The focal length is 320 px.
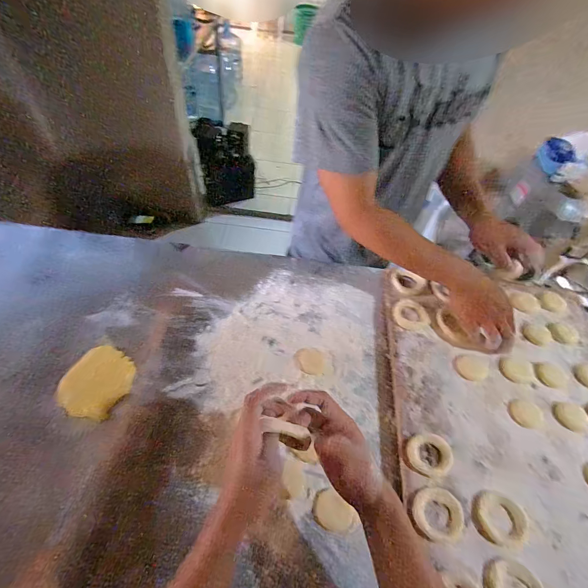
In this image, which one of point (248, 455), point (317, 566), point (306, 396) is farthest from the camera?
point (317, 566)

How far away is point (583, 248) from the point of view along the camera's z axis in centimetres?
163.4

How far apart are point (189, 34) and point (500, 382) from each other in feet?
9.201

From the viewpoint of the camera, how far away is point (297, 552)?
43.9cm

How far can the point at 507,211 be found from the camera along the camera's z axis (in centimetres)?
148.2

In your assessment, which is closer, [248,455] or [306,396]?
[248,455]

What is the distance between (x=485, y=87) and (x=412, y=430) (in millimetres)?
640

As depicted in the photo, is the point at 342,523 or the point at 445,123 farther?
the point at 445,123

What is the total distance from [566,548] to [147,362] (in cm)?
68.9

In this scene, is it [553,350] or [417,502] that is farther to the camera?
[553,350]

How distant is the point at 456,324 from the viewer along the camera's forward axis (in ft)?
2.072

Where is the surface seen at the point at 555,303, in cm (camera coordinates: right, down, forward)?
(54.1, 2.1, 69.1)

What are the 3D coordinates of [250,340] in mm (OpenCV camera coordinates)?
(-86, 90, 613)

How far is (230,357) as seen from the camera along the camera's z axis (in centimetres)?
58.7

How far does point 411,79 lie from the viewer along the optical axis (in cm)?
51.5

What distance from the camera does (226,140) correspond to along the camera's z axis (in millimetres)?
2019

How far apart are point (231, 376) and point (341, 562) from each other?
0.312 metres

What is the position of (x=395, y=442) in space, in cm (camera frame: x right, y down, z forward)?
(16.1, 24.0, 52.1)

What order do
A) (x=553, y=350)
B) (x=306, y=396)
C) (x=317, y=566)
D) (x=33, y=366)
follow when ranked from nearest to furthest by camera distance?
(x=306, y=396), (x=317, y=566), (x=33, y=366), (x=553, y=350)

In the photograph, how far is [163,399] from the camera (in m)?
0.524

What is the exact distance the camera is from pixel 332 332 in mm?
644

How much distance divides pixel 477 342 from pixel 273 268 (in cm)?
42.9

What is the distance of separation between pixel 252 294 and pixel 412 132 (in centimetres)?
42.7
